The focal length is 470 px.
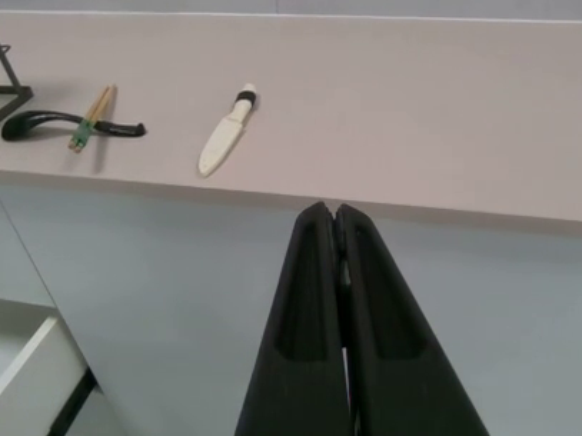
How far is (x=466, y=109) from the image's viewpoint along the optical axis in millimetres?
569

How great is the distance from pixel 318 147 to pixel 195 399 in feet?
1.56

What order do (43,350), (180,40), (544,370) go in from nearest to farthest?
(544,370) < (43,350) < (180,40)

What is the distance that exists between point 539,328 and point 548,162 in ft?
0.59

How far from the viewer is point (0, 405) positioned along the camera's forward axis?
0.59 meters

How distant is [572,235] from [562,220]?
2.0cm

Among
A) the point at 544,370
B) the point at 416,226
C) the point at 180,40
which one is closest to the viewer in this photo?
the point at 416,226

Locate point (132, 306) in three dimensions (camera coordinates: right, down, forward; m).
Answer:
(-0.213, 0.119, 0.618)

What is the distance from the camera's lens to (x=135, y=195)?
47.1 cm

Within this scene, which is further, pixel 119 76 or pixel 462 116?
pixel 119 76

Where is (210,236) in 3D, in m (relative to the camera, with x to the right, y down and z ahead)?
(-0.088, 0.021, 0.503)

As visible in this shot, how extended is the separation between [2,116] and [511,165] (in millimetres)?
603

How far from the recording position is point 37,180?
491mm

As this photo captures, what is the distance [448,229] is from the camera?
44.4 centimetres

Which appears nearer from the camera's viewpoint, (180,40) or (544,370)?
(544,370)

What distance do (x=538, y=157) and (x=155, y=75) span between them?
0.52m

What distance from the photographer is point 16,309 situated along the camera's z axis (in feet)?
2.88

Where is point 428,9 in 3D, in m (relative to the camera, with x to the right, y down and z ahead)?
(0.264, -0.403, 0.906)

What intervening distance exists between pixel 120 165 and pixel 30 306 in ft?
1.81

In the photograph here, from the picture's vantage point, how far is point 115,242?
1.784 feet

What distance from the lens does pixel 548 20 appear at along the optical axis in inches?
34.43

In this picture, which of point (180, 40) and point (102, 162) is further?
point (180, 40)

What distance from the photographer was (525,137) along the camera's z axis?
51.0 cm
